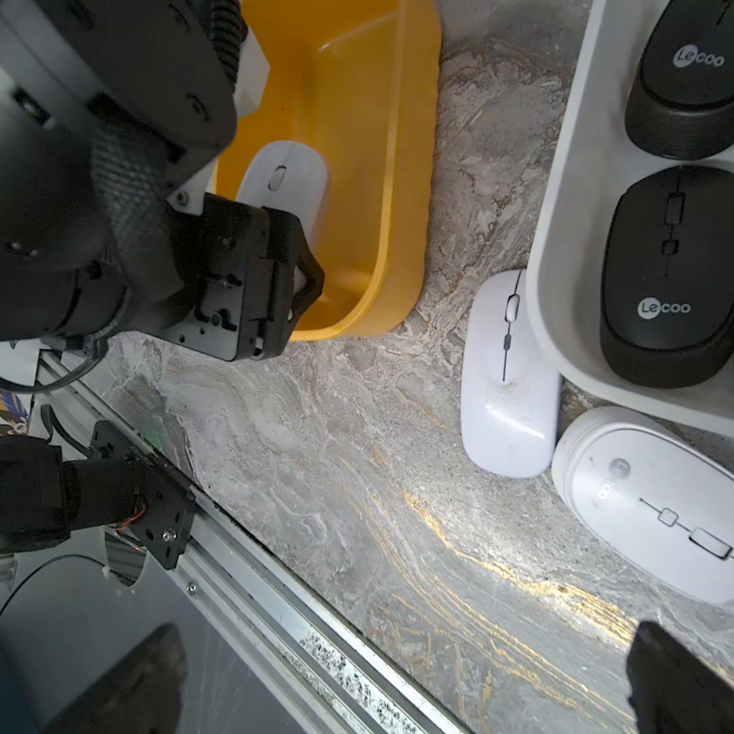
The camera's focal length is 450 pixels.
left/right distance from the fingertips to the white storage box located at x=555, y=242
Tell me briefly.
=> Should be 0.064 meters right.
Determine, in the wrist camera frame, whether the TCP must shift up or down to point straight at the white storage box located at x=555, y=242. Tell me briefly.
=> Up, in the image.
Camera distance of the white storage box located at x=555, y=242? Answer in a sentence.
=> The depth is 0.207 meters.
